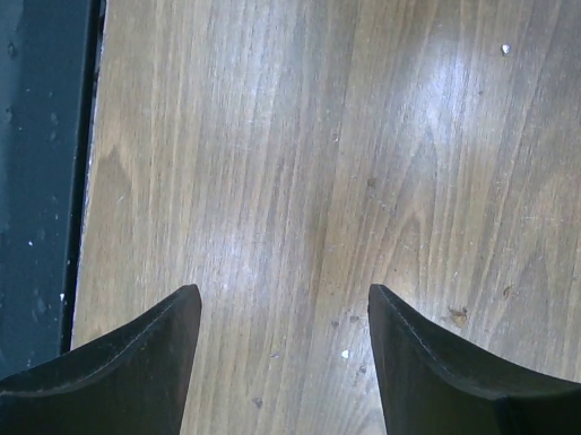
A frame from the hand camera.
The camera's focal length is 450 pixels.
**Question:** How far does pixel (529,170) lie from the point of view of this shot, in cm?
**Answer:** 22.1

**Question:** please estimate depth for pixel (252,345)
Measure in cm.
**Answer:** 25.0

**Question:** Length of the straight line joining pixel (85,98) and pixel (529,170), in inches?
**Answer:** 9.6

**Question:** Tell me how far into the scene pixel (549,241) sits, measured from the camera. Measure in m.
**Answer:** 0.222

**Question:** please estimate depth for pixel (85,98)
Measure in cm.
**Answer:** 25.8

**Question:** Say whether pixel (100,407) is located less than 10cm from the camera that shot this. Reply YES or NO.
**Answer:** YES

